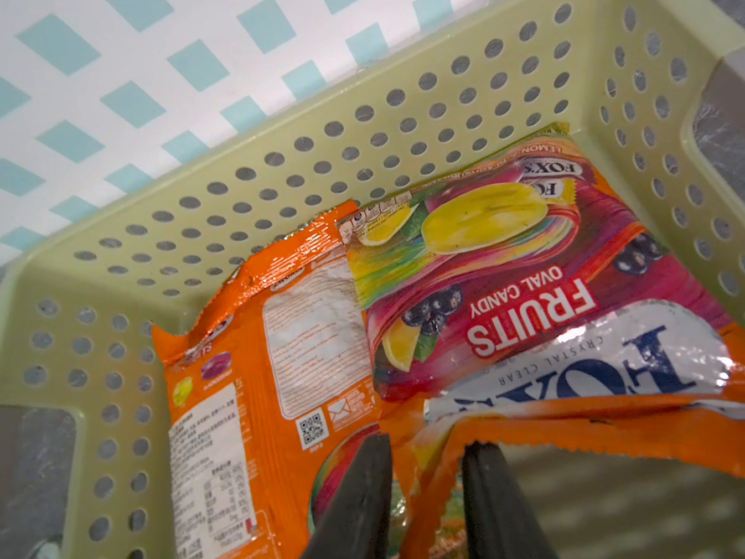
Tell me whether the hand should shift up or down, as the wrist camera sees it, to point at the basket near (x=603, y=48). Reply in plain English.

Direction: up.

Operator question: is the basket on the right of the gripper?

Yes.

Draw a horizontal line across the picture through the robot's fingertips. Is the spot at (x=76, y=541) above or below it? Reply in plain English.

The spot at (x=76, y=541) appears below the robot's fingertips in the picture.

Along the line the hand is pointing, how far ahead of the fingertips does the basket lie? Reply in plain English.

Still 12.1 cm.

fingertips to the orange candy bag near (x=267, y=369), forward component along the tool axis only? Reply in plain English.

Still 6.8 cm.

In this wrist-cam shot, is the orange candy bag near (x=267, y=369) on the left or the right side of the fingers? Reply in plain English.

Left, I think.

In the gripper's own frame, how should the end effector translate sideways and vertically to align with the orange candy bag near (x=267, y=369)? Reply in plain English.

Shift 7.5 cm left and 3.4 cm down.

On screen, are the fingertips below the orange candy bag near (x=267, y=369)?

Yes.

